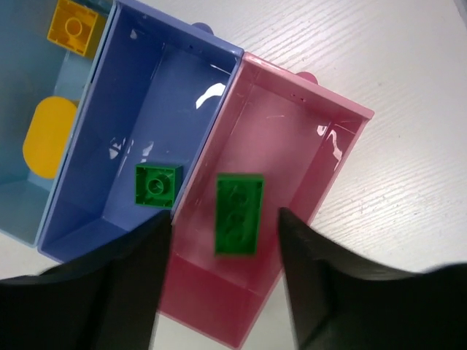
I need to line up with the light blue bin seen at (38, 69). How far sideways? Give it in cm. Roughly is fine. 14 cm to the left, roughly.
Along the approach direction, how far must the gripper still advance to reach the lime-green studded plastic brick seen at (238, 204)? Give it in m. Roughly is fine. 0.04 m.
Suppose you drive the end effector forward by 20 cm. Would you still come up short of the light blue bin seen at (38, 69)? No
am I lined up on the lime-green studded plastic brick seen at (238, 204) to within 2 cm No
